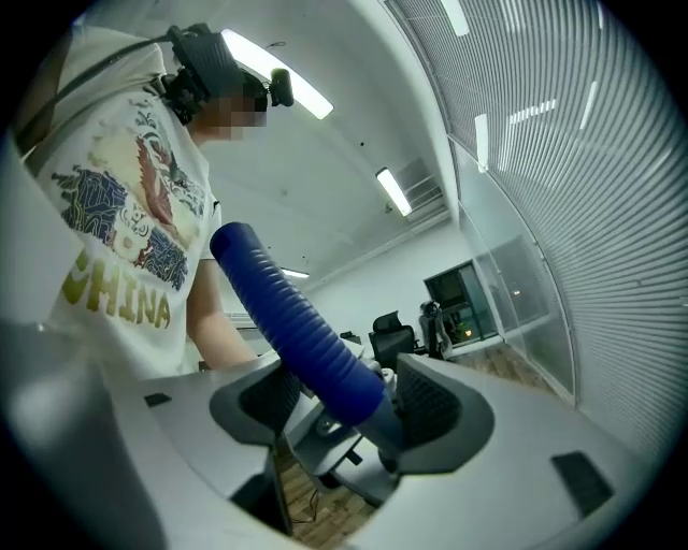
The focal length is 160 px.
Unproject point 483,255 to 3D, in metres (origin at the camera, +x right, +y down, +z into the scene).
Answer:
(2.278, -0.326, 2.247)

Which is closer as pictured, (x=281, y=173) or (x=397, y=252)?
(x=281, y=173)

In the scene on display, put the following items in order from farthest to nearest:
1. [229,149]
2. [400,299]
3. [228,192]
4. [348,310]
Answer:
1. [348,310]
2. [400,299]
3. [228,192]
4. [229,149]

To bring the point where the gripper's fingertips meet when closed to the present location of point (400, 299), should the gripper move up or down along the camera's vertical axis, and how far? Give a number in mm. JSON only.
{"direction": "down", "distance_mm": 586}

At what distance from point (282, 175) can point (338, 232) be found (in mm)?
2015

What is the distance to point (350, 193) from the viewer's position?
3.29 m

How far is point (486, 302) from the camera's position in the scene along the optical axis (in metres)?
3.03

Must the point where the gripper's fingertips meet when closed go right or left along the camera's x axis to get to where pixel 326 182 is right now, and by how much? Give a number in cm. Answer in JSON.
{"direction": "left", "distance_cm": 40.9}

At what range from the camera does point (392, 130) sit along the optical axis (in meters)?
2.22

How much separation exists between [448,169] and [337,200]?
2274 millimetres

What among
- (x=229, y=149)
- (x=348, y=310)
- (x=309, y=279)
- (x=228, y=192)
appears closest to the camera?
(x=229, y=149)

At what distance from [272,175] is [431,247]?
379.4cm

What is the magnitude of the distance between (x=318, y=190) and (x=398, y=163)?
5.632 feet

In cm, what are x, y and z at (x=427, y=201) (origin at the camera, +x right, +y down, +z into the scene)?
(179.5, -164.9, 325.5)

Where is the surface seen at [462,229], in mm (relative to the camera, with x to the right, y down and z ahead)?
(2386, -938, 2883)

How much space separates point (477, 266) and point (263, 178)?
465.8 cm

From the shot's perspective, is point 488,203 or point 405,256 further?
point 405,256

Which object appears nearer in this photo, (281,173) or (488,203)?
(488,203)

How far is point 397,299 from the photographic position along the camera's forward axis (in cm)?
409.8

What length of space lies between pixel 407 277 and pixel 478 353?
236.6 cm

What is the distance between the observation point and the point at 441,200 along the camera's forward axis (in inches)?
125.88

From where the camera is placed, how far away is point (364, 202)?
3.57m

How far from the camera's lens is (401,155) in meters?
2.68

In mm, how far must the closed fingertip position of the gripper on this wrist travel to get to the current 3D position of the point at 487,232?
2426

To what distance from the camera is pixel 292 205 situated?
10.411 feet

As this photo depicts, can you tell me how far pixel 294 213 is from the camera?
3.28 metres

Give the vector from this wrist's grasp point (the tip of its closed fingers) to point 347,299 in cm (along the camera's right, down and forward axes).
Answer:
(1.4, 71.2, 485.4)
